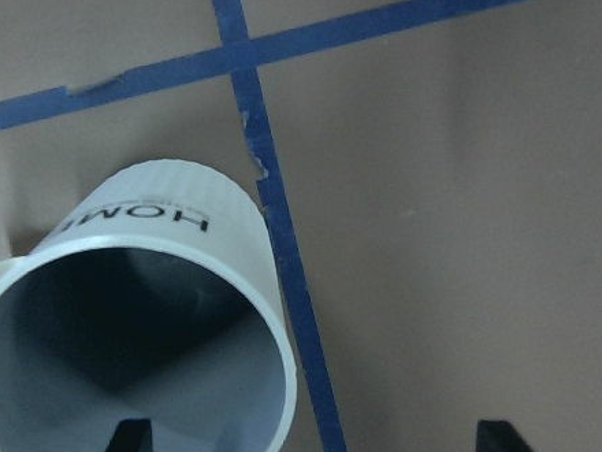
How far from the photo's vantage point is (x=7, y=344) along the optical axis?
0.176 meters

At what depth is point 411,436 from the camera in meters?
0.281

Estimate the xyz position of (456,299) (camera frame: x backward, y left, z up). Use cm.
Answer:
(-26.2, -6.3, -3.0)

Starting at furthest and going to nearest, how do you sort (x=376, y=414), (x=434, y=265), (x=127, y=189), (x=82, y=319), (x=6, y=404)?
(x=376, y=414) > (x=434, y=265) > (x=82, y=319) > (x=127, y=189) > (x=6, y=404)

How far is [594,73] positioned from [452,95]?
52mm

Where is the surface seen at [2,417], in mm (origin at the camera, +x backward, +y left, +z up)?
(-166, 80, -51)

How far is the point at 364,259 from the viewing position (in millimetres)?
253

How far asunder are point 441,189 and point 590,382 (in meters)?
0.111

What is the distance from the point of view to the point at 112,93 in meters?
0.225

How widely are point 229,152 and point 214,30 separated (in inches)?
1.73

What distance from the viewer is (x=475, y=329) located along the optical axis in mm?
267

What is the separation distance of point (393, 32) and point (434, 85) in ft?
0.081

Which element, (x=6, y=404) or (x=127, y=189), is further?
(x=127, y=189)

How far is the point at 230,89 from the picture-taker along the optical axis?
0.228 metres

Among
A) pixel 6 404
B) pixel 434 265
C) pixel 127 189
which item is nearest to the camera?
pixel 6 404

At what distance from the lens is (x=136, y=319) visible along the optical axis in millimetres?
251

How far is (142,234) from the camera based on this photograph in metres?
0.147

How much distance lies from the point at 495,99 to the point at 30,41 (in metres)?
0.168

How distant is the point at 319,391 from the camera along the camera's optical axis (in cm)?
27.1

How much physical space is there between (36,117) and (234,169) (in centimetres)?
7.5

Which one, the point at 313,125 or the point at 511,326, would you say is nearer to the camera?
the point at 313,125

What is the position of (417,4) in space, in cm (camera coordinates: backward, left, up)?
(-22.5, -4.1, 7.8)
